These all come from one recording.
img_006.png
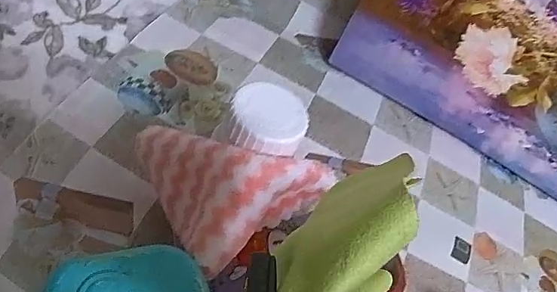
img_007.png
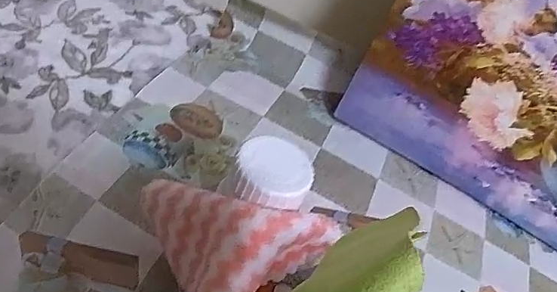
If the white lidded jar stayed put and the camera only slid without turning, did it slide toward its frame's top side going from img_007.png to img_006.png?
no
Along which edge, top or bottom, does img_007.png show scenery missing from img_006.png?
top
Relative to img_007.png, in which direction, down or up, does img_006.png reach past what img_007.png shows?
down
